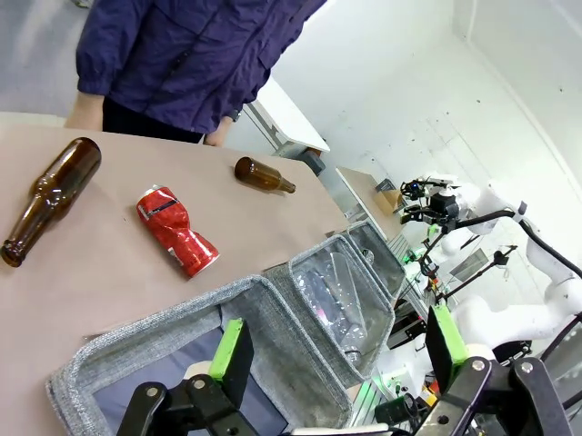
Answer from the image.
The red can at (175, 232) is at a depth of 15.8 inches.
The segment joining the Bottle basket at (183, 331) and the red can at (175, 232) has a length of 5.0 inches.
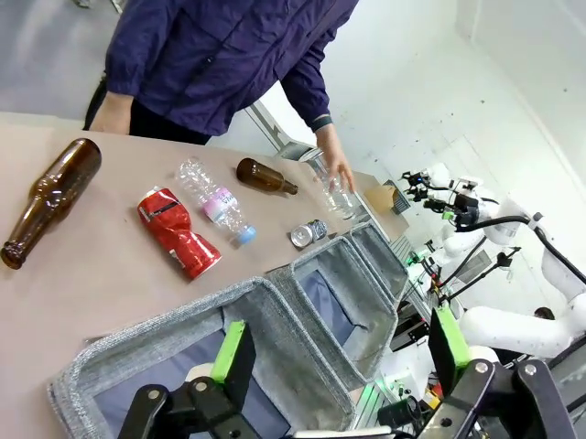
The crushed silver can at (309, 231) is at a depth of 28.6 inches.
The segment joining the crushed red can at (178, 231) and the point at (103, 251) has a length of 4.0 inches.
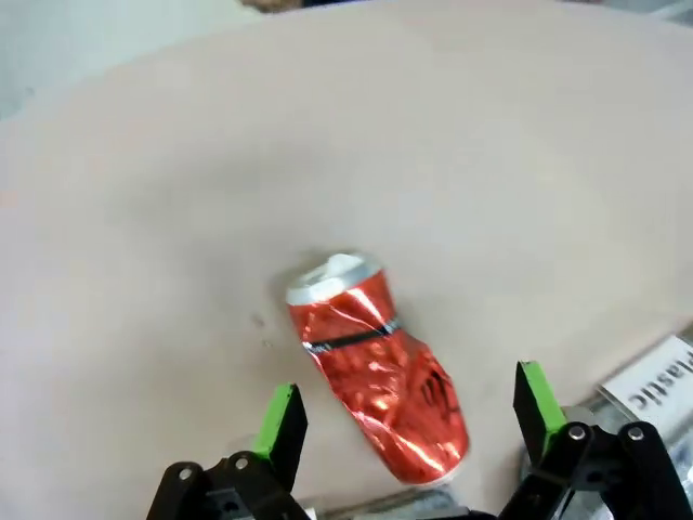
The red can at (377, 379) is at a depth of 7.1 inches.
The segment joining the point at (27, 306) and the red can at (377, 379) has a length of 8.4 inches.
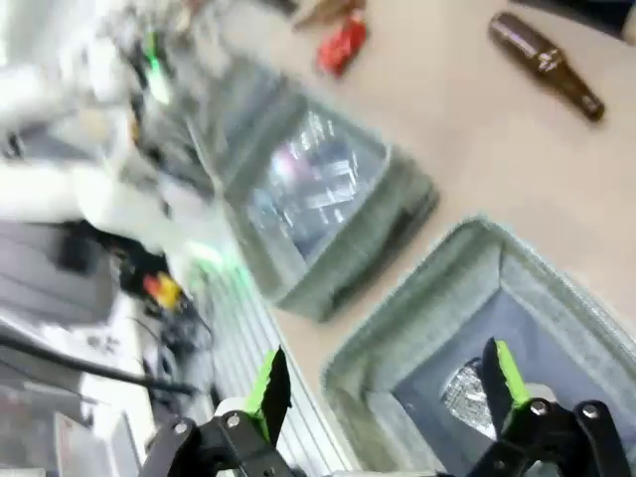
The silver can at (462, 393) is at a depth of 10.3 inches.
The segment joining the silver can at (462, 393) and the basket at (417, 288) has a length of 4.0 inches.
